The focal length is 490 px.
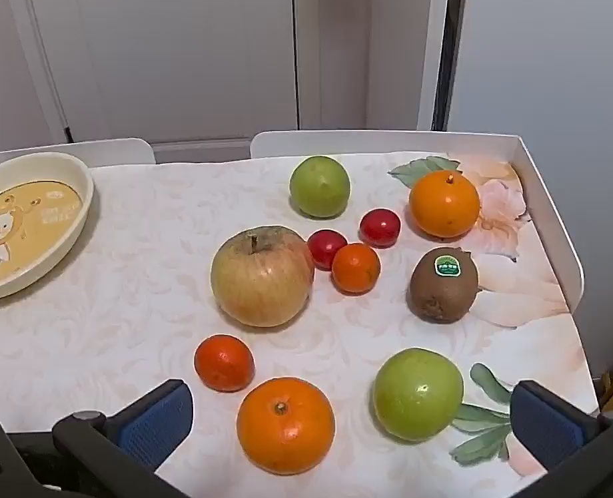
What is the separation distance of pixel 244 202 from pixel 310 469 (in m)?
0.263

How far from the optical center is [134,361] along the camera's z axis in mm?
343

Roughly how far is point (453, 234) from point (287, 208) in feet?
0.494

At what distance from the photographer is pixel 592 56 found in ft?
1.522

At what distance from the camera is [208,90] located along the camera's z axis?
4.515 feet

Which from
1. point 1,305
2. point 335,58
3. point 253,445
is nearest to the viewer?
point 253,445

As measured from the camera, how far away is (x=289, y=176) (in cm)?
48.4

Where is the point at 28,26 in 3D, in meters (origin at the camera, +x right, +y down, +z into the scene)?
(-0.820, -0.650, 1.181)

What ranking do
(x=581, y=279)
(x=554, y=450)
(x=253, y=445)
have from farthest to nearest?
(x=581, y=279) > (x=253, y=445) > (x=554, y=450)

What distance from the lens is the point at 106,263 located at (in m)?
0.414

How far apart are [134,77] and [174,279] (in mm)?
1152

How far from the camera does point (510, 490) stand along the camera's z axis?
0.858 ft

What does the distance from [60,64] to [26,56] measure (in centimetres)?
12.0

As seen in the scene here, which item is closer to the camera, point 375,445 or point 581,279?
point 375,445

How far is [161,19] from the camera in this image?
121.1cm

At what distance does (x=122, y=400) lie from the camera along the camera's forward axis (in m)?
0.319

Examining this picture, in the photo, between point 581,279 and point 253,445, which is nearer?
point 253,445

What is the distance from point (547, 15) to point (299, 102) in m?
1.015

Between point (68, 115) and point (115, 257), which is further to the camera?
point (68, 115)

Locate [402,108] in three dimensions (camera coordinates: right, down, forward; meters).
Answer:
(0.132, -0.197, 0.669)

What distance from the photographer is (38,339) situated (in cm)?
35.8

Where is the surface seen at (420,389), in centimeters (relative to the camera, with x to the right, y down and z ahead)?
(6.4, 8.1, 27.2)

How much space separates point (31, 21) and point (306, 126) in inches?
35.59
